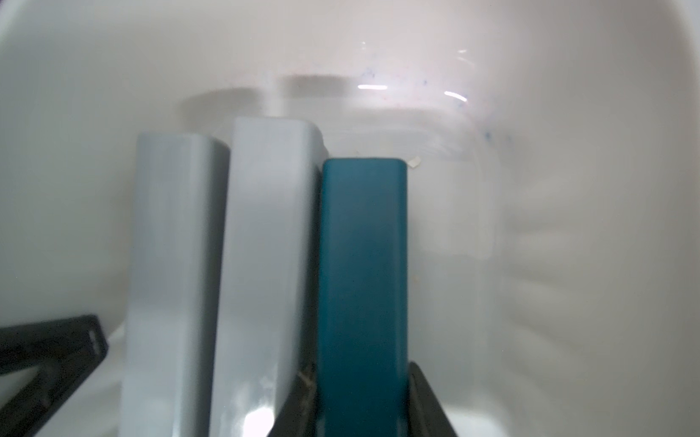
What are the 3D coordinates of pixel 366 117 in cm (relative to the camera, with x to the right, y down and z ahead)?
(0.7, -3.9, 11.9)

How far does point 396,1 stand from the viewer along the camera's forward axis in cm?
9.0

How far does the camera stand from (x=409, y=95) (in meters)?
0.117

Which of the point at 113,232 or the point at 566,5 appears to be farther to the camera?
the point at 113,232

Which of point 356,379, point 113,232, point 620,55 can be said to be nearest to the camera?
point 620,55

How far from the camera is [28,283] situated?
0.285 feet

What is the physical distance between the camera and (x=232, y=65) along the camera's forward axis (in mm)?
115

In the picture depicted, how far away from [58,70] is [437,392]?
16.1 cm

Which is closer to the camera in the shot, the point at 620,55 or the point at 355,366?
the point at 620,55

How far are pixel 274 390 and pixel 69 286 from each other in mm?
74

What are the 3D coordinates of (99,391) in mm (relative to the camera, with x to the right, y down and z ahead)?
(-86, 56, 102)

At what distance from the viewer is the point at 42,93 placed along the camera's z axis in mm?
87

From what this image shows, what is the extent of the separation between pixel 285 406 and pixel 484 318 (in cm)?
7.7

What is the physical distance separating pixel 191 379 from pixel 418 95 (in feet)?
0.413

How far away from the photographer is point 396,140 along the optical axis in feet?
0.385

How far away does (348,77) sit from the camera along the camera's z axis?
0.120 m

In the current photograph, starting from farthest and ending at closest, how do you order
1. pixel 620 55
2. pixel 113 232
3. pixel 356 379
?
pixel 113 232 > pixel 356 379 > pixel 620 55

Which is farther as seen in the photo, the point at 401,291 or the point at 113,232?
the point at 113,232

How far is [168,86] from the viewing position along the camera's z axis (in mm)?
110

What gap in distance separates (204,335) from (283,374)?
31mm

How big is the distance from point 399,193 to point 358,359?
0.154 feet

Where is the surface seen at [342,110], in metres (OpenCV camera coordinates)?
(-0.003, -0.043, 0.121)

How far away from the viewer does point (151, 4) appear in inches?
3.53
